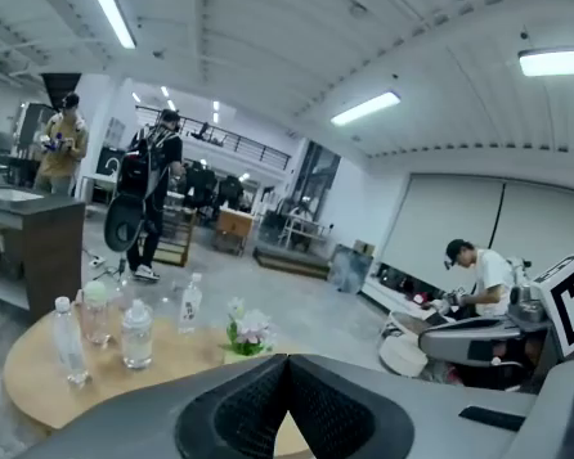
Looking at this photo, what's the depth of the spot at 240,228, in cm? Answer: The spot at 240,228 sits about 331.4cm away.
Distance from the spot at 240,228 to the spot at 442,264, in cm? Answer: Close to 330.8cm.
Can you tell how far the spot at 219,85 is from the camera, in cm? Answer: It's 304.5cm away.
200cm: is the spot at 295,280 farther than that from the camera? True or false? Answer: true
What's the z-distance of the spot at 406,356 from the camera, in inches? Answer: I'd estimate 50.5in.
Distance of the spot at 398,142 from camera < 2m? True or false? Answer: false
